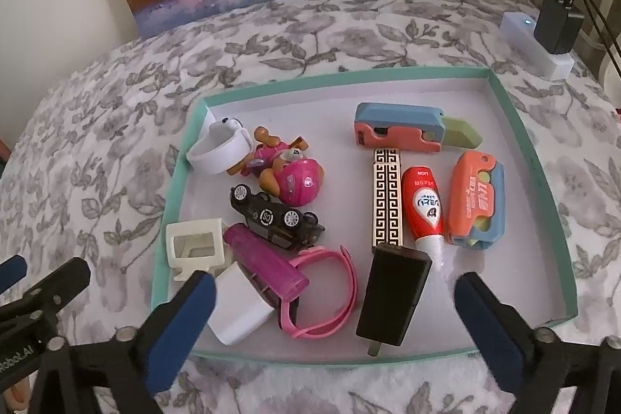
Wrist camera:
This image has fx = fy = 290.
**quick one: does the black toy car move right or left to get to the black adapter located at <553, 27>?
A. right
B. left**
A

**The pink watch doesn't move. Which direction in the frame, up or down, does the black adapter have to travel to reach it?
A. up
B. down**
B

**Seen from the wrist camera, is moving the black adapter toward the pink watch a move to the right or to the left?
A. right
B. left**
B

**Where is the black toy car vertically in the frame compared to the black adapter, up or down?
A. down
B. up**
A

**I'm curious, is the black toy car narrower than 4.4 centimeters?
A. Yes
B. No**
A

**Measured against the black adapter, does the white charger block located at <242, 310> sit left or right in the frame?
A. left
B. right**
A

